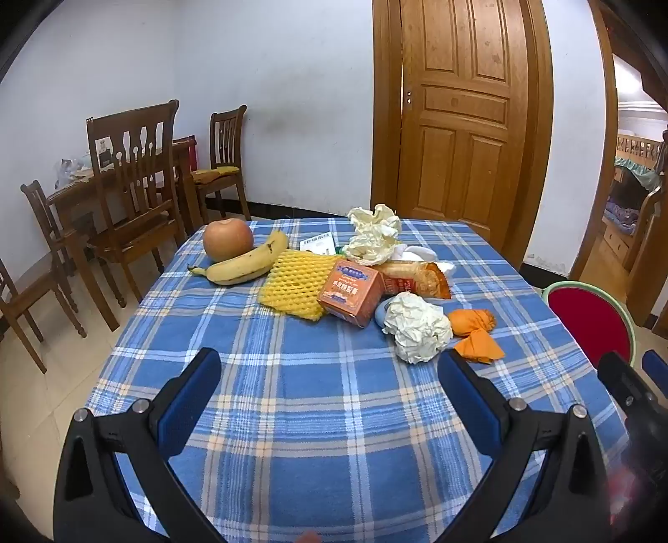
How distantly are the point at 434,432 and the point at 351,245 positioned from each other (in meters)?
0.18

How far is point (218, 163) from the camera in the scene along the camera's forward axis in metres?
1.76

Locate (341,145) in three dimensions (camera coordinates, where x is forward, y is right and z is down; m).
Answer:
(1.403, 0.061, -0.786)

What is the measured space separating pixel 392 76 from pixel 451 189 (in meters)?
0.78

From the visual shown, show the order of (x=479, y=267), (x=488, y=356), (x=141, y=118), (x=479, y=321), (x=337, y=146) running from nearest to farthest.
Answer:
1. (x=488, y=356)
2. (x=479, y=321)
3. (x=479, y=267)
4. (x=141, y=118)
5. (x=337, y=146)

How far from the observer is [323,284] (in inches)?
10.48

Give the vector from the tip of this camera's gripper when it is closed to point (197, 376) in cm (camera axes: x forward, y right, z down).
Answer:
(-4.9, -5.0, 0.2)

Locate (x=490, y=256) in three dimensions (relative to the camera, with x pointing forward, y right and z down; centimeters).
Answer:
(38.2, 27.6, -3.4)

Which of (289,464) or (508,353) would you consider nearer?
(289,464)

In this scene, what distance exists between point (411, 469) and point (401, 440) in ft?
0.08

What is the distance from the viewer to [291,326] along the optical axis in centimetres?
25.6

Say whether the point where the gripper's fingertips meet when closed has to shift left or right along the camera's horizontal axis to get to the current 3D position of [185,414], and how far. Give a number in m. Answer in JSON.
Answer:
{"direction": "left", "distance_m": 0.049}

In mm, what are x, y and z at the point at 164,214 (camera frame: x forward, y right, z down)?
(940, -739, -272)

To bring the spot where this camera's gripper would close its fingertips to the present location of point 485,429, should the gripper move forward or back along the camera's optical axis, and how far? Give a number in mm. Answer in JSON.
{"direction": "back", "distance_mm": 74}

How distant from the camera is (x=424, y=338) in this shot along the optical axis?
0.20 m

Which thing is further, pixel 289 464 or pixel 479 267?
pixel 479 267

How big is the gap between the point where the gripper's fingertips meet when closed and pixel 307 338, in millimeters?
117

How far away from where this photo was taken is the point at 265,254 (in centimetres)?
32.2

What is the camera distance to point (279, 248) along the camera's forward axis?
34.2cm

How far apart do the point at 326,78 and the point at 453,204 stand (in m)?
1.11

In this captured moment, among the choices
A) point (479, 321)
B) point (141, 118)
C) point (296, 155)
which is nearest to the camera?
point (479, 321)

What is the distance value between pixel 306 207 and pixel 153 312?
159.4cm

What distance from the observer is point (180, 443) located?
0.06 m

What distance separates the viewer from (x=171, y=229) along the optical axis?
968 millimetres

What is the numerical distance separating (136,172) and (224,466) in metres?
1.01

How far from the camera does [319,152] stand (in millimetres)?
1492

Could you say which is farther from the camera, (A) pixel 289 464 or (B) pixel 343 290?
(B) pixel 343 290
